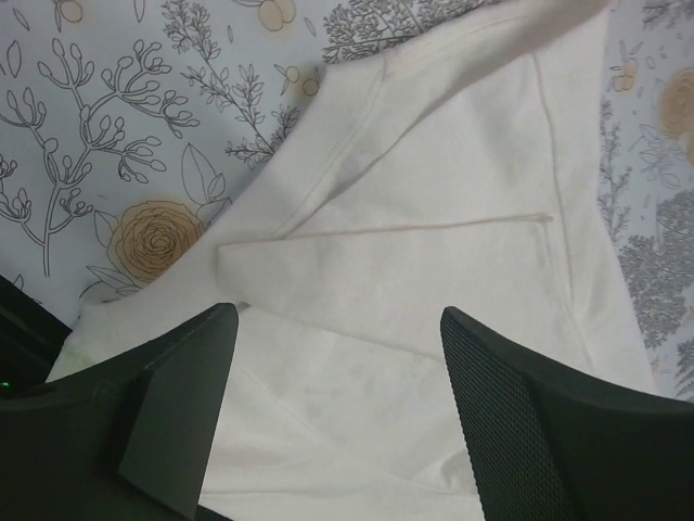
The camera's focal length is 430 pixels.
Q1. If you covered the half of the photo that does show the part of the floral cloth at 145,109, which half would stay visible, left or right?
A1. Right.

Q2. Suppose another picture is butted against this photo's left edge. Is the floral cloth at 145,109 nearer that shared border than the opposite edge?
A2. Yes.

